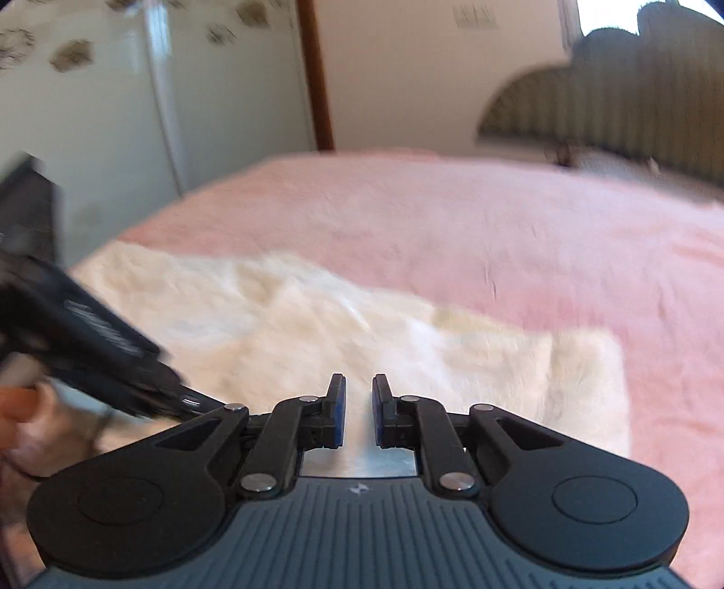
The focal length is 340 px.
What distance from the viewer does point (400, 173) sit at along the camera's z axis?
580mm

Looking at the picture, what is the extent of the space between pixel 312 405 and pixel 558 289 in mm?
260

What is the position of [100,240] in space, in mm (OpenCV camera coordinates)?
(-749, -187, 748)

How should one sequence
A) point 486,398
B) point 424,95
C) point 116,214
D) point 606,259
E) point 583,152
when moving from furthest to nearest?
1. point 424,95
2. point 583,152
3. point 116,214
4. point 606,259
5. point 486,398

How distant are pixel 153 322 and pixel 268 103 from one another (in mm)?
1343

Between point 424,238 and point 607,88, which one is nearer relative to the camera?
point 424,238

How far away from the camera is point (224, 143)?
1.106m

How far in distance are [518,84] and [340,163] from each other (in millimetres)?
964

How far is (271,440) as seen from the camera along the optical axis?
71 mm

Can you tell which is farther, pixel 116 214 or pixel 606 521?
pixel 116 214

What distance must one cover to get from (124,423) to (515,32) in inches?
63.00

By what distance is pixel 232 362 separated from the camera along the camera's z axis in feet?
0.740

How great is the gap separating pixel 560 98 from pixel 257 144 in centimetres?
126.3

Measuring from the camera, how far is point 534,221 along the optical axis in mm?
379

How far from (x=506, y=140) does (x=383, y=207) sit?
111.1 centimetres

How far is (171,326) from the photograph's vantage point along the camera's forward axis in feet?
0.877

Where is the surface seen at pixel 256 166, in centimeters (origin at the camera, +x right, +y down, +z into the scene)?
(-24.7, -32.8, 73.0)

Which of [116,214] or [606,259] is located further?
[116,214]

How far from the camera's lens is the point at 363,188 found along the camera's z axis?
524mm

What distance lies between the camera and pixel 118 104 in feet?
2.197

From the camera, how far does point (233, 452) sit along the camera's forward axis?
71 mm

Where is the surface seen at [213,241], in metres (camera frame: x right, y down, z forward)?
(-0.196, -0.085, 0.416)

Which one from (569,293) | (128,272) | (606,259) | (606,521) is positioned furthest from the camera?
(128,272)
